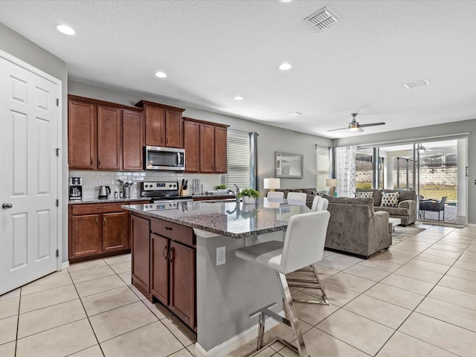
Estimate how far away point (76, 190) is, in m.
3.932
